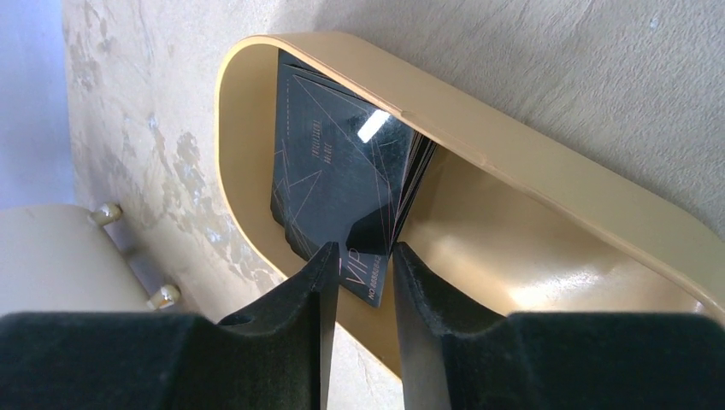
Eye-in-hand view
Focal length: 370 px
Q1. If I'm looking through this camera, how far away is point (x=498, y=266)?
A1. Approx. 147mm

Q2. How far off is point (x=498, y=266) from point (x=64, y=304)?
A2. Approx. 405mm

Q3. Does point (x=16, y=266) or point (x=573, y=265) sit farther from the camera?
A3. Point (x=16, y=266)

Q4. Report the point-to-point distance between point (x=16, y=266) and point (x=573, y=265).
A4. Approx. 461mm

Q5. Depth-wise, point (x=64, y=304) or point (x=362, y=109): which comes first?
A5. Point (x=362, y=109)

Q6. Guess how far point (x=554, y=285) is from the lens.
A6. Approx. 136mm

Q7. How far from the camera would you say point (x=516, y=87) is?
A7. Approx. 118mm

Q8. From point (x=516, y=87), how far is point (x=554, y=285)?
A8. Approx. 72mm

